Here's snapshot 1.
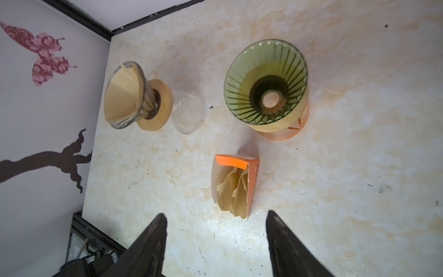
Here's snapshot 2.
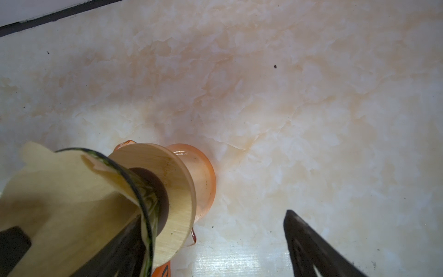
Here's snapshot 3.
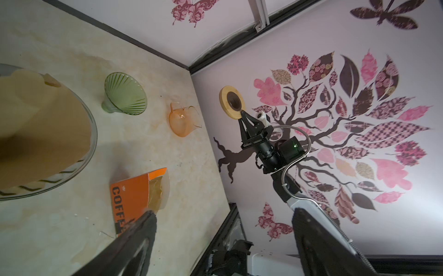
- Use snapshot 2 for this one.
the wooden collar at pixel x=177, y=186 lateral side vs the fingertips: Left.
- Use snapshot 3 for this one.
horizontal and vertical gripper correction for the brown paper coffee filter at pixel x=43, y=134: 7.7 inches to the left / 0.4 inches up.
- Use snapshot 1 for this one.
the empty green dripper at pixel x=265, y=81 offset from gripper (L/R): 3.1 inches to the right.
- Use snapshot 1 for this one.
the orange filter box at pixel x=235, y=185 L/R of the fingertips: Right.
